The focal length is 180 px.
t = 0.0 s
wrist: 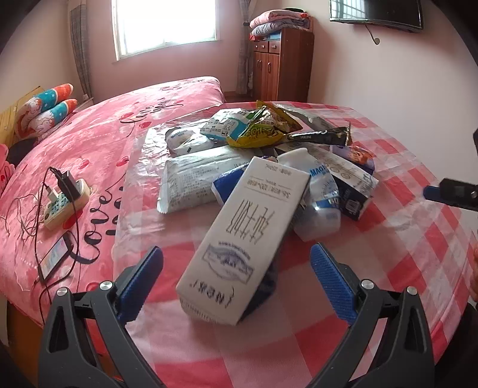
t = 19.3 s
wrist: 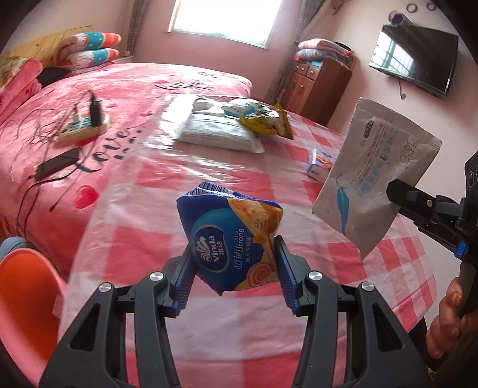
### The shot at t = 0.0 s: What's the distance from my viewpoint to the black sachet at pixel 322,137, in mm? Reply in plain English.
The black sachet at pixel 322,137 has a depth from the camera of 188mm.

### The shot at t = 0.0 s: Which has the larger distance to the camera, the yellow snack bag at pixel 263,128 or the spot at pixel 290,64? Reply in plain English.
Between the yellow snack bag at pixel 263,128 and the spot at pixel 290,64, the one lying at greater depth is the spot at pixel 290,64.

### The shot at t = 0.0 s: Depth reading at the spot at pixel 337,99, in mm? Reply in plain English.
The spot at pixel 337,99 has a depth from the camera of 1045mm.

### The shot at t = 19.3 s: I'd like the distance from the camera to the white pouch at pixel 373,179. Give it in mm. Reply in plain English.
In camera coordinates, the white pouch at pixel 373,179 has a depth of 133mm.

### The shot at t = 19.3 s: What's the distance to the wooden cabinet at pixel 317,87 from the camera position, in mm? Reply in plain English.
The distance from the camera to the wooden cabinet at pixel 317,87 comes out to 1288mm.

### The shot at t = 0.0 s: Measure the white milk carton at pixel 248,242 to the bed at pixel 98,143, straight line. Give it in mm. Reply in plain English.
The direct distance between the white milk carton at pixel 248,242 and the bed at pixel 98,143 works out to 739mm.

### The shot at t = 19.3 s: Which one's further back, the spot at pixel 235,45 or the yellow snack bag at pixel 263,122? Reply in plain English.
Looking at the spot at pixel 235,45 and the yellow snack bag at pixel 263,122, the one further back is the spot at pixel 235,45.

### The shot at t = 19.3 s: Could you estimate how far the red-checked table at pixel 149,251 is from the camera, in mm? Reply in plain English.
The camera depth at the red-checked table at pixel 149,251 is 140mm.

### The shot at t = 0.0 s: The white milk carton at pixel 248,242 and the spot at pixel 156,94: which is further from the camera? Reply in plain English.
Of the pair the white milk carton at pixel 248,242 and the spot at pixel 156,94, the one farther out is the spot at pixel 156,94.

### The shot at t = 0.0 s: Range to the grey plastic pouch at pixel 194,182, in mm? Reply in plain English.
The photo places the grey plastic pouch at pixel 194,182 at a depth of 198mm.

